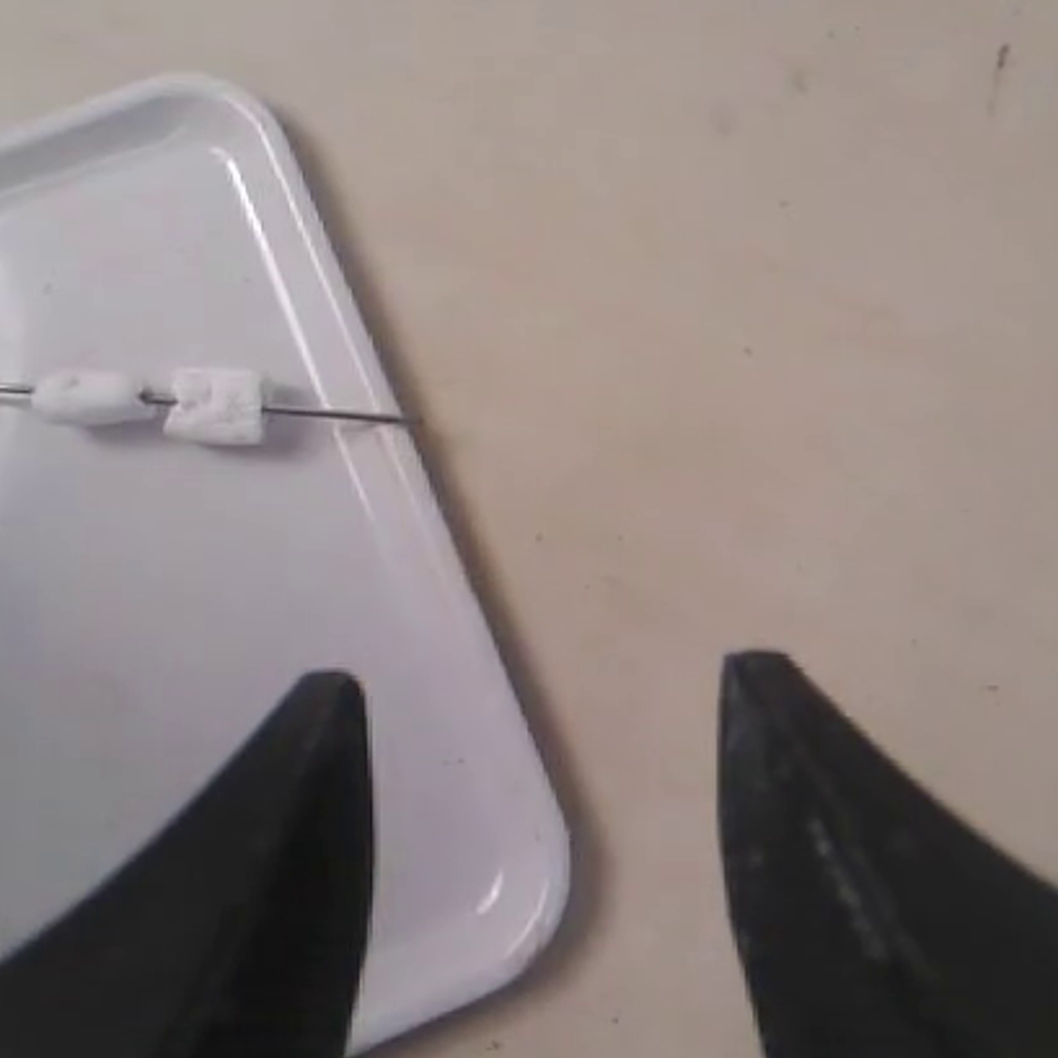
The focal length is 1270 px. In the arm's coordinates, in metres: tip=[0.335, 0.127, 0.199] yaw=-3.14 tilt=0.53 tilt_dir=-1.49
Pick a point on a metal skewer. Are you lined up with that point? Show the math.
Metal skewer: at (159, 402)
Going straight down, the gripper lands at: (557, 689)
Offset right in the image ≈ -0.113 m
Offset up in the image ≈ 0.077 m
Image right, in the arm's axes = (cos(yaw), sin(yaw)) = (cos(-3.14), sin(-3.14)) = (-1.000, -0.002)
Image up, in the arm's axes = (-sin(yaw), cos(yaw)) = (0.002, -1.000)
Move = offset right × image right + offset up × image up = -0.113 × (-1.000, -0.002) + 0.077 × (0.002, -1.000) = (0.113, -0.077) m
New position = tip + move = (0.335, 0.127) + (0.113, -0.077) = (0.448, 0.050) m
Length of the move = √(0.113² + (-0.077)²) = 0.137 m
Lined up (within 0.02 m)? 0.137 ≥ 0.02, so no
